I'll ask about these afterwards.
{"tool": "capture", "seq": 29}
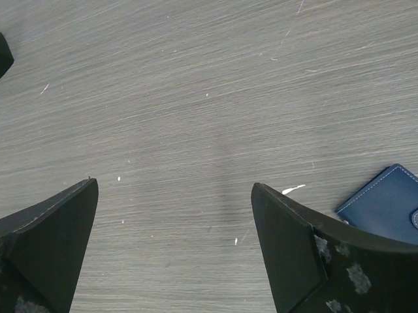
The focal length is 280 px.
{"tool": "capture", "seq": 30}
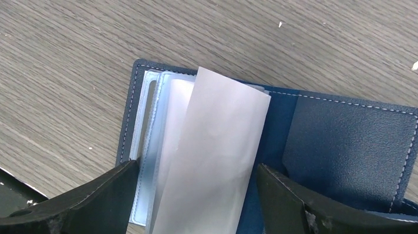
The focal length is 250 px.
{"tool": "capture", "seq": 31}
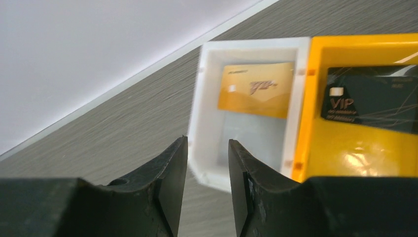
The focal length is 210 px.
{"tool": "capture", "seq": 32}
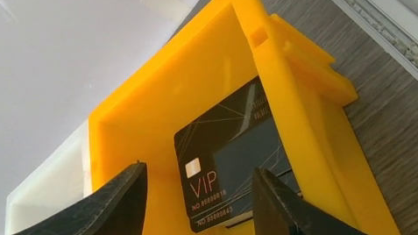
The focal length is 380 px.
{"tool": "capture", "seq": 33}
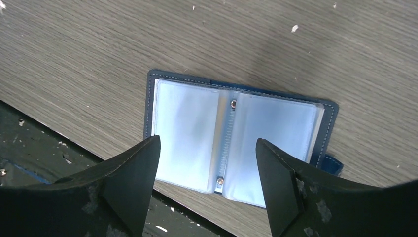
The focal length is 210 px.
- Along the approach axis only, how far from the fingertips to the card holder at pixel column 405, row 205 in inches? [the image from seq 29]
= 2.1
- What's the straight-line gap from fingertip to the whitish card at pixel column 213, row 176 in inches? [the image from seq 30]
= 0.9
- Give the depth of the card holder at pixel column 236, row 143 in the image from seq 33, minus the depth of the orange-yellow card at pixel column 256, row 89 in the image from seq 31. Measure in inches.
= -3.4
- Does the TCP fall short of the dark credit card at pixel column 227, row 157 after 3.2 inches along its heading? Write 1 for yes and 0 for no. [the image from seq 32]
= 0
